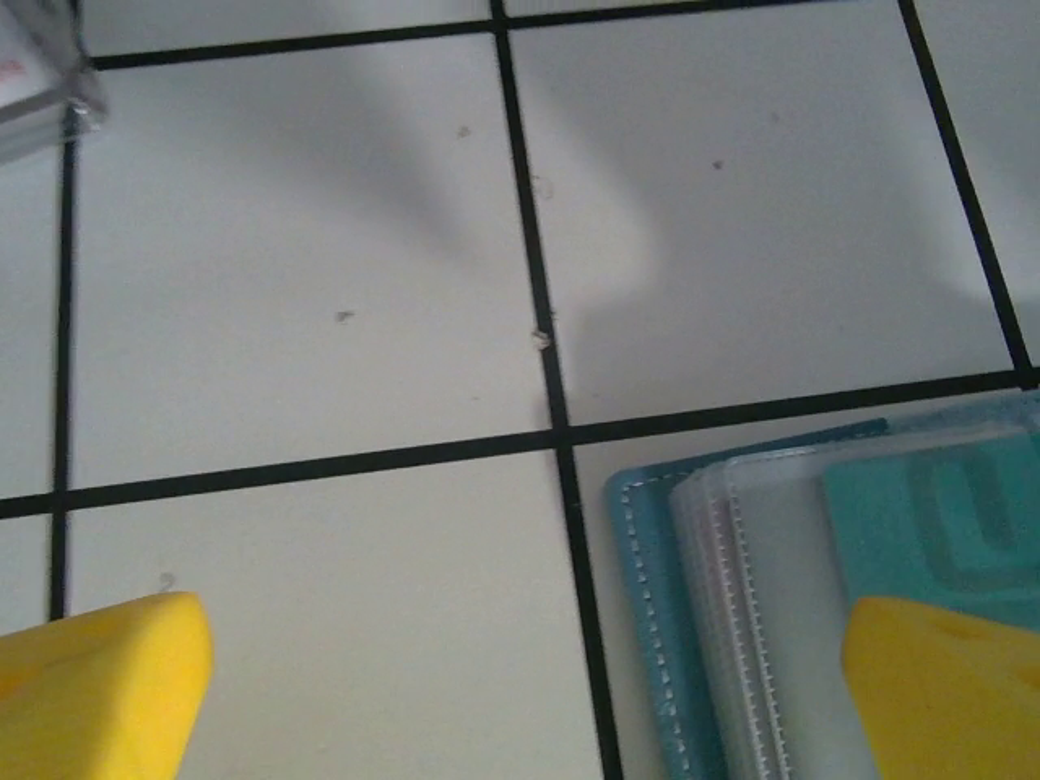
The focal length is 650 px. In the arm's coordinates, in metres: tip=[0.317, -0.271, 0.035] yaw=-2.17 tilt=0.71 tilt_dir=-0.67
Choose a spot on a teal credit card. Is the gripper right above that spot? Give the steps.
Teal credit card: at (943, 520)
Where the gripper would land: (516, 611)
Gap right in the image ≈ 0.081 m
Gap up in the image ≈ 0.016 m
Image right, in the arm's axes = (cos(yaw), sin(yaw)) = (cos(-2.17), sin(-2.17)) = (-0.564, -0.826)
Image up, in the arm's axes = (-sin(yaw), cos(yaw)) = (0.826, -0.564)
Move = gap right · image right + gap up · image up = 0.081 · (-0.564, -0.826) + 0.016 · (0.826, -0.564) = (-0.032, -0.076) m
Target = tip + move = (0.317, -0.271) + (-0.032, -0.076) = (0.285, -0.347) m
Length of the move = √((-0.032)² + (-0.076)²) = 0.082 m
Lined up (within 0.02 m)? 0.082 ≥ 0.02, so no
